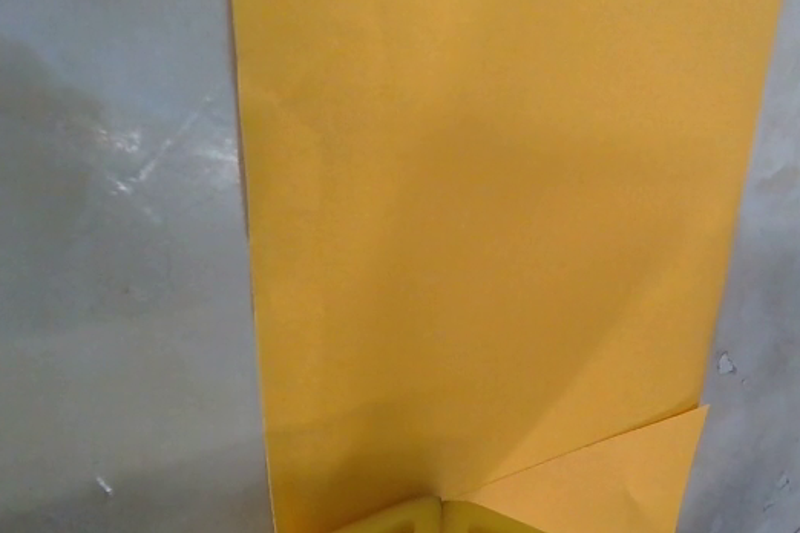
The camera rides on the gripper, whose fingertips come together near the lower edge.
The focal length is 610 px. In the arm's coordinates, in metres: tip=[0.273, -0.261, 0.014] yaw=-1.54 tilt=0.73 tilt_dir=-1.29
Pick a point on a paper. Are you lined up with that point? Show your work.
Paper: at (498, 130)
Going straight down, the gripper lands at: (432, 525)
Gap right in the picture ≈ 0.011 m
Gap up in the picture ≈ 0.060 m
Picture right, in the arm's axes = (cos(yaw), sin(yaw)) = (cos(-1.54), sin(-1.54)) = (0.031, -1.000)
Picture up, in the arm's axes = (-sin(yaw), cos(yaw)) = (1.000, 0.031)
Move = gap right × picture right + gap up × picture up = 0.011 × (0.031, -1.000) + 0.060 × (1.000, 0.031) = (0.060, -0.009) m
New position = tip + move = (0.273, -0.261) + (0.060, -0.009) = (0.333, -0.270) m
Length of the move = √(0.060² + (-0.009)²) = 0.061 m
Lined up (within 0.02 m)? 0.061 ≥ 0.02, so no
